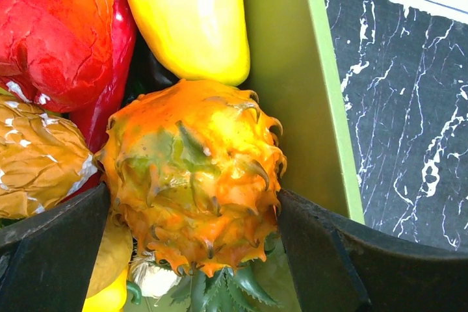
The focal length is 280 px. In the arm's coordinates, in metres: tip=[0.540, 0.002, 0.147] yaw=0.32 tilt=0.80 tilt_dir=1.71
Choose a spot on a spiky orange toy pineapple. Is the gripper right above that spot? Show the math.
Spiky orange toy pineapple: pixel (194, 173)
Where the gripper would land: (190, 194)
Error right in the image ≈ -0.004 m
Error up in the image ≈ 0.016 m
Image right, in the arm's axes = (cos(yaw), sin(yaw)) = (cos(0.32), sin(0.32)) = (0.949, 0.315)
Image up, in the arm's axes = (-sin(yaw), cos(yaw)) = (-0.315, 0.949)
Move = error right × image right + error up × image up = -0.004 × (0.949, 0.315) + 0.016 × (-0.315, 0.949) = (-0.009, 0.014) m
Goal = tip + move = (0.540, 0.002) + (-0.009, 0.014) = (0.531, 0.016) m
Distance to move = √((-0.009)² + 0.014²) = 0.017 m
Lined up (within 0.02 m)? 0.017 < 0.02, so yes
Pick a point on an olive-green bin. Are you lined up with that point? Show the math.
Olive-green bin: pixel (330, 110)
Where the gripper would land: (190, 194)
Error right in the image ≈ 0.054 m
Error up in the image ≈ 0.042 m
Image right, in the arm's axes = (cos(yaw), sin(yaw)) = (cos(0.32), sin(0.32)) = (0.949, 0.315)
Image up, in the arm's axes = (-sin(yaw), cos(yaw)) = (-0.315, 0.949)
Move = error right × image right + error up × image up = 0.054 × (0.949, 0.315) + 0.042 × (-0.315, 0.949) = (0.038, 0.057) m
Goal = tip + move = (0.540, 0.002) + (0.038, 0.057) = (0.578, 0.059) m
Distance to move = √(0.038² + 0.057²) = 0.069 m
Lined up (within 0.02 m)? 0.069 ≥ 0.02, so no
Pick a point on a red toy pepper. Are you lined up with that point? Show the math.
Red toy pepper: pixel (47, 46)
Where the gripper would land: (190, 194)
Error right in the image ≈ -0.061 m
Error up in the image ≈ 0.065 m
Image right, in the arm's axes = (cos(yaw), sin(yaw)) = (cos(0.32), sin(0.32)) = (0.949, 0.315)
Image up, in the arm's axes = (-sin(yaw), cos(yaw)) = (-0.315, 0.949)
Move = error right × image right + error up × image up = -0.061 × (0.949, 0.315) + 0.065 × (-0.315, 0.949) = (-0.078, 0.042) m
Goal = tip + move = (0.540, 0.002) + (-0.078, 0.042) = (0.462, 0.044) m
Distance to move = √((-0.078)² + 0.042²) = 0.089 m
Lined up (within 0.02 m)? 0.089 ≥ 0.02, so no
